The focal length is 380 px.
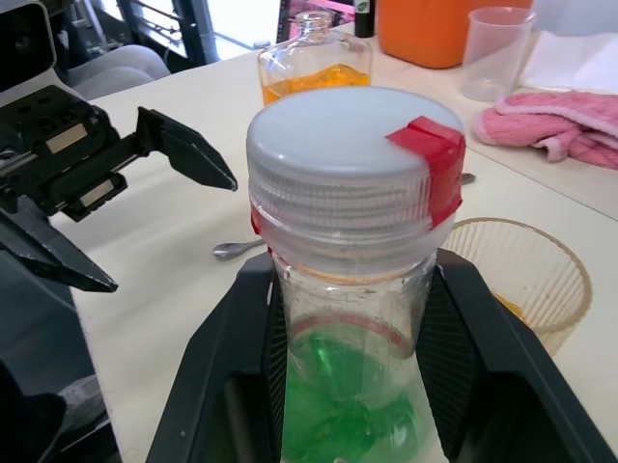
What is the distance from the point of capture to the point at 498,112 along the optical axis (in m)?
0.41

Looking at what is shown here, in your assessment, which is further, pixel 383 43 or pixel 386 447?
pixel 383 43

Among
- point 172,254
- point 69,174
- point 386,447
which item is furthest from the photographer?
point 172,254

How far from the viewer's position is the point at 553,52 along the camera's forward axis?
55.1cm

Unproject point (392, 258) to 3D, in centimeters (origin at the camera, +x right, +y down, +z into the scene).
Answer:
(1.3, 0.5, 6.1)

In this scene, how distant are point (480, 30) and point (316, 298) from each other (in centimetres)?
48.6

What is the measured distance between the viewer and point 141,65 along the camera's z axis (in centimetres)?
89.2

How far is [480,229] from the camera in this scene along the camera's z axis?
7.69 inches

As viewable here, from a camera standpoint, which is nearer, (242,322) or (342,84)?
(242,322)

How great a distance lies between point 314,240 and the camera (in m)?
0.06

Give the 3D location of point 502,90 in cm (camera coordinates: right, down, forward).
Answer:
(23.9, -17.0, 47.0)

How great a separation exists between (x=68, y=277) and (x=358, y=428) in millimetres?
113

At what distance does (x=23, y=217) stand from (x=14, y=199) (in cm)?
1.3

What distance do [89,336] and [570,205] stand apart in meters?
0.40

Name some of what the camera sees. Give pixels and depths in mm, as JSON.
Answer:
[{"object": "small round screw cap", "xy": [348, 154], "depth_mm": 58}]

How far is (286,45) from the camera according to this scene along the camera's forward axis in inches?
12.60

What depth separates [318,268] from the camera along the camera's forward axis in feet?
0.21

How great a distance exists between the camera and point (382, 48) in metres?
0.61
